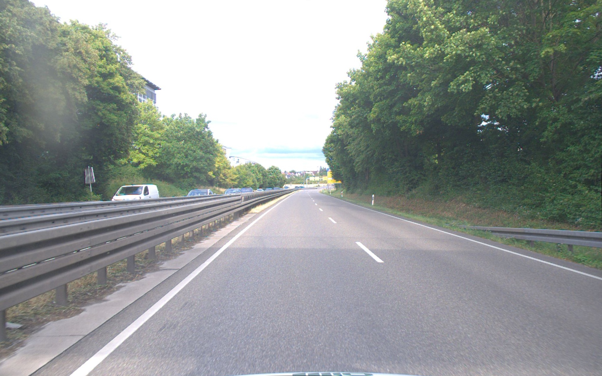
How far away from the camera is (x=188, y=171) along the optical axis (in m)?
75.6

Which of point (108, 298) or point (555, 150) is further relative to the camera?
point (555, 150)

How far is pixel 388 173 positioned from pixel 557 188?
40.4 meters

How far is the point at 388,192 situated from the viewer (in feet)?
182

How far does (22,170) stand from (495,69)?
89.3 ft

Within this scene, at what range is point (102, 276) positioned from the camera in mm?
7476

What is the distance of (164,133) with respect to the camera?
251ft

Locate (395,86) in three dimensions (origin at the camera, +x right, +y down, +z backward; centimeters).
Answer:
(617, -648, -3486)

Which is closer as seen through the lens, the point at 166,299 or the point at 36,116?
the point at 166,299

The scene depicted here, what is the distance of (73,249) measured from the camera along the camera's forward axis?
5.79 meters

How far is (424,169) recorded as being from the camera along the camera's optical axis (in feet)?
154

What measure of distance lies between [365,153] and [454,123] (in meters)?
32.7

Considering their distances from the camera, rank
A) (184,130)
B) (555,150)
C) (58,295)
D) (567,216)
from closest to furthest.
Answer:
1. (58,295)
2. (567,216)
3. (555,150)
4. (184,130)

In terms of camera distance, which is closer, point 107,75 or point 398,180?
point 107,75

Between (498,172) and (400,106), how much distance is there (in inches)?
363

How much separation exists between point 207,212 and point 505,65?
13662 millimetres

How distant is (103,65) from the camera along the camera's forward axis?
34.8m

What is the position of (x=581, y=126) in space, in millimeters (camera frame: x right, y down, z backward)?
(9742, -1958, -17892)

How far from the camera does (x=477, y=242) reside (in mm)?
14488

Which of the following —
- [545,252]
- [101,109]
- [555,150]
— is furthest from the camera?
[101,109]

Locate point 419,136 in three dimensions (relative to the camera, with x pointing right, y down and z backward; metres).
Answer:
(8.32, -3.43, -37.25)

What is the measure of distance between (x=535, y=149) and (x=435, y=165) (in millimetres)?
14899

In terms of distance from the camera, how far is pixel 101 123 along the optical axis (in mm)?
36369
